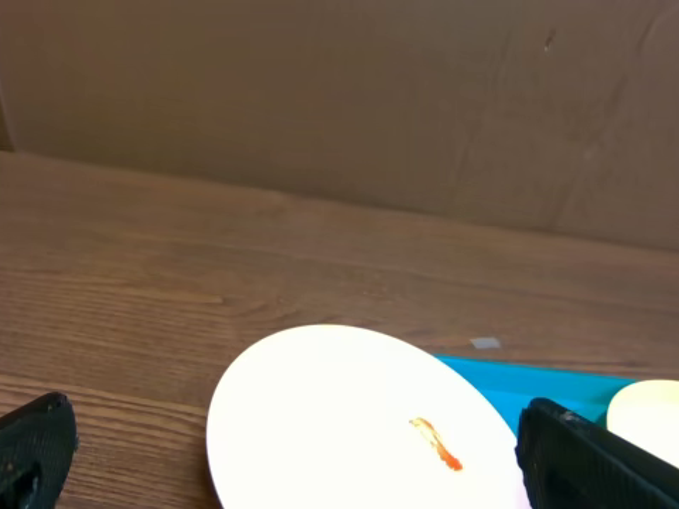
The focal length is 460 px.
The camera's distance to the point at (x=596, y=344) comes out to 435 mm.
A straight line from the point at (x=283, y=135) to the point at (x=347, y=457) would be 414 mm long.
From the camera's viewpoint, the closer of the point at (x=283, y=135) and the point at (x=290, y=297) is the point at (x=290, y=297).
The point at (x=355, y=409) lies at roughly 301 mm from the camera.
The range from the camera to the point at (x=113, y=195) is 517 mm.
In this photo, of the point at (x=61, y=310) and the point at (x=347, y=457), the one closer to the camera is the point at (x=347, y=457).
